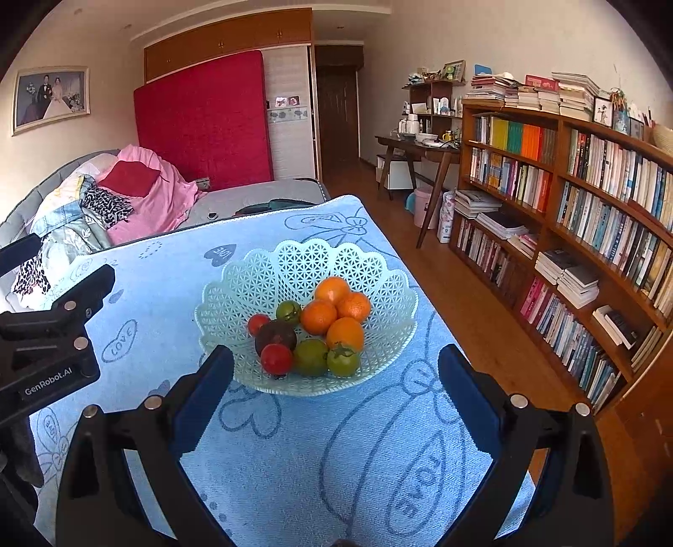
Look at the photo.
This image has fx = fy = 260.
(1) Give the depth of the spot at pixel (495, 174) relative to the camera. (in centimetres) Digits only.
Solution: 127.5
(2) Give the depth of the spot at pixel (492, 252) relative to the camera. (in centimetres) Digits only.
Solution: 142.3
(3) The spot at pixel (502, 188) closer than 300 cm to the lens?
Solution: yes
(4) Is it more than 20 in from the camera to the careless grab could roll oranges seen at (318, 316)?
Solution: no
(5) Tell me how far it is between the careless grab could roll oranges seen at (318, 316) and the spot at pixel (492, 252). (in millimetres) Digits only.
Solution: 1571
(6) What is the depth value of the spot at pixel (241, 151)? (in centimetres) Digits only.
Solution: 268.2
